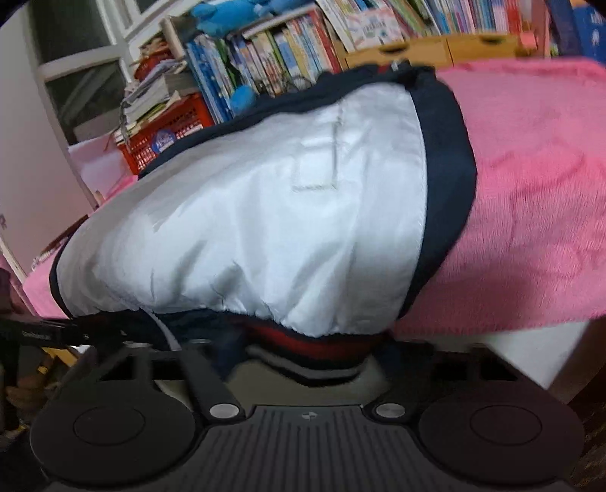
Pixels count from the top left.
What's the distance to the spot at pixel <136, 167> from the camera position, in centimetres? Around 76.4 cm.
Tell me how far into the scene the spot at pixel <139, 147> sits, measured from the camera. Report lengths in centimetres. Around 71.7 cm.
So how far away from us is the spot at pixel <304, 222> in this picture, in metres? It's about 0.105 m away.
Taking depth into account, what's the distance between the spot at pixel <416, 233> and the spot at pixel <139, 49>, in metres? I get 1.197 m.
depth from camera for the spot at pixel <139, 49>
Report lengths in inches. Estimated at 27.3 in.
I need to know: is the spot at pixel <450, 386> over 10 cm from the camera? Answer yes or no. no
